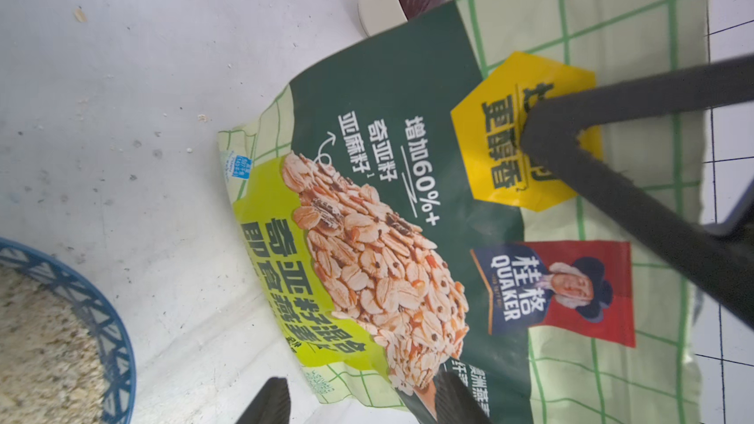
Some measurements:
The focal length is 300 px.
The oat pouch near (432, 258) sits 2 in from the gripper's fingertips.
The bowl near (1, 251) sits 5 in from the gripper's fingertips.
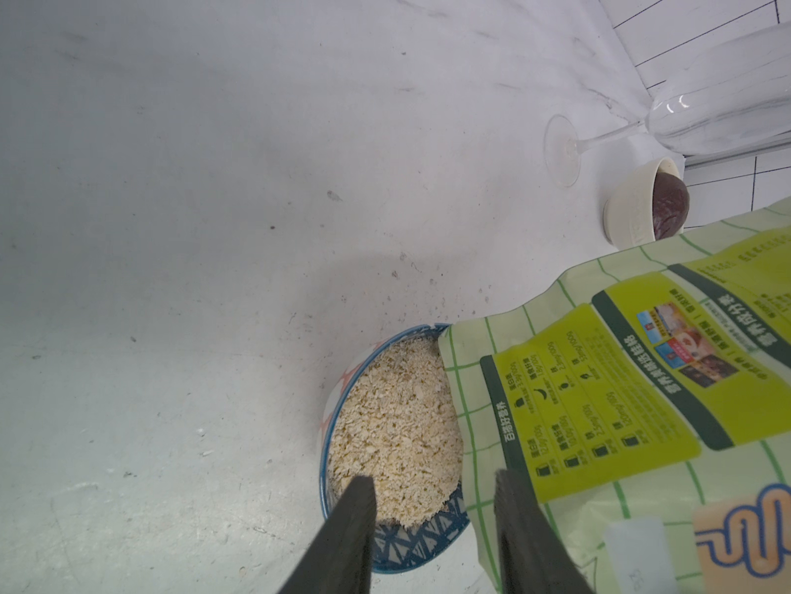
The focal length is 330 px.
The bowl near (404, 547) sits 4 in from the gripper's fingertips.
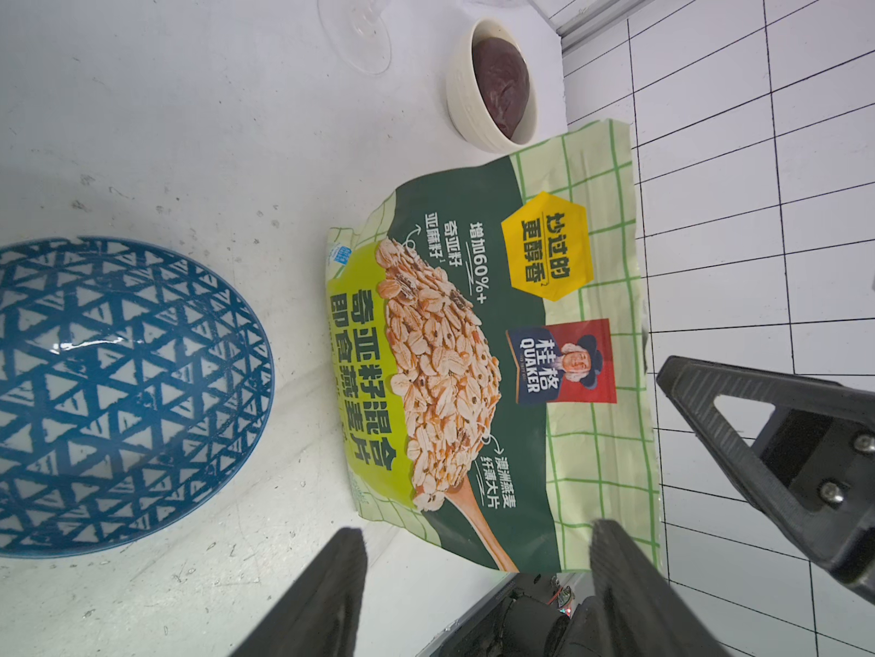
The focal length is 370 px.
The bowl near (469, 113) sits 14 in from the gripper's fingertips.
